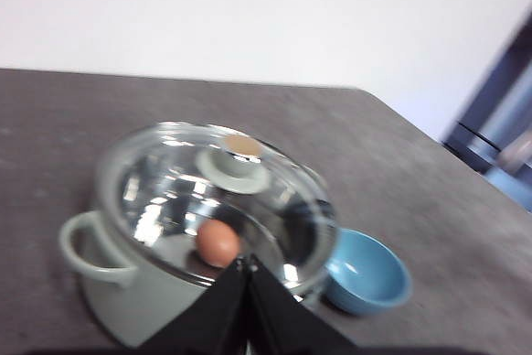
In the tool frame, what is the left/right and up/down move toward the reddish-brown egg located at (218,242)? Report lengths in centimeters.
left by 3 centimeters / down by 14 centimeters
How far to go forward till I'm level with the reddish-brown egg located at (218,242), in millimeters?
around 278 millimeters
